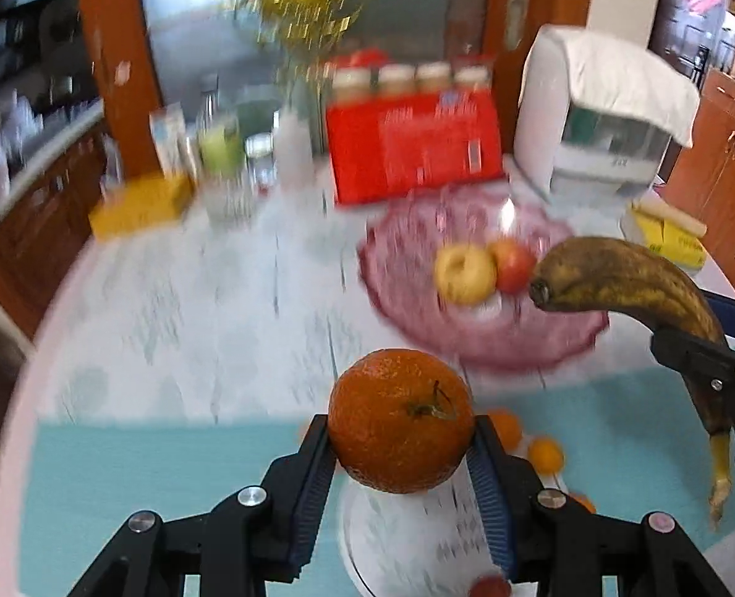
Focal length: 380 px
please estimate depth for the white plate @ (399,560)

Approx. 0.252 m.

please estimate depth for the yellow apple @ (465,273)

Approx. 0.381 m.

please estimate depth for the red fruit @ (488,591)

Approx. 0.211 m.

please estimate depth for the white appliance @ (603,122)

Approx. 0.459 m.

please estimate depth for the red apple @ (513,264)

Approx. 0.393 m.

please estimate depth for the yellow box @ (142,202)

Approx. 0.538 m.

